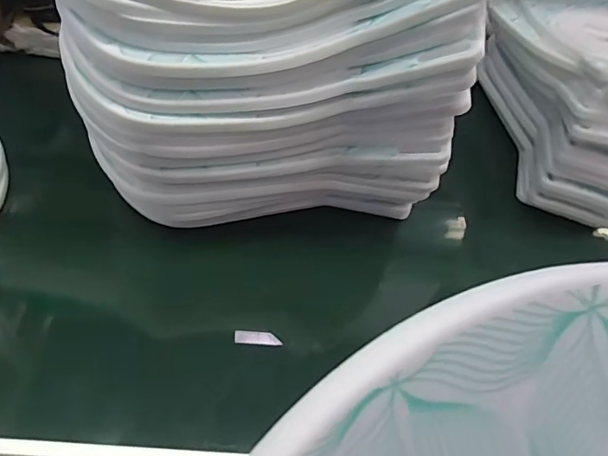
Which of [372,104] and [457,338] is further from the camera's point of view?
[372,104]

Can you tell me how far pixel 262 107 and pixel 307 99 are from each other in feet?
0.089

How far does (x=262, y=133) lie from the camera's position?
0.308 m

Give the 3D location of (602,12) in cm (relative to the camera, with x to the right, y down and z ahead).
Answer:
(27.3, -20.3, 48.7)

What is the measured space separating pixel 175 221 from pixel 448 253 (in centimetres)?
35.4

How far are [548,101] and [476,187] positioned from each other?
147mm

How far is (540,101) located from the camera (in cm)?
46.5

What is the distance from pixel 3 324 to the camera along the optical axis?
0.937 metres

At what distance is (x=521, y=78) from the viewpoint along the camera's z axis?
19.27 inches

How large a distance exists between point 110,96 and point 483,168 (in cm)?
43.2

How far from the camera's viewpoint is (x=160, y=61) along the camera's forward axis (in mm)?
250

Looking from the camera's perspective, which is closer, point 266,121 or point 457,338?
point 457,338

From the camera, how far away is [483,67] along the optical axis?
0.548 m

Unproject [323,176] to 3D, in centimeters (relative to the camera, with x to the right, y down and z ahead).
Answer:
(1.2, -3.8, 36.2)

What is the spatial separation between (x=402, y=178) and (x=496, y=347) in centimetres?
27.7

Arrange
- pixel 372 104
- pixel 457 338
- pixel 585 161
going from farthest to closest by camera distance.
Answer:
pixel 585 161 → pixel 372 104 → pixel 457 338

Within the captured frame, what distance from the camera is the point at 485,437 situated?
0.292ft

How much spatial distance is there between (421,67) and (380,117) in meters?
0.043

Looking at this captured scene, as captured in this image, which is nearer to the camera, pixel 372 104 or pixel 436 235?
pixel 372 104

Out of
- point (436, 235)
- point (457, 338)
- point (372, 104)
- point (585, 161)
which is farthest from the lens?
point (436, 235)

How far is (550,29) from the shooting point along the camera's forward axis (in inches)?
18.15

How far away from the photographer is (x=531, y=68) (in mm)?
470

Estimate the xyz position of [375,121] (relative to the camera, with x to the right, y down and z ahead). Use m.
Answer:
(0.043, -0.068, 0.314)
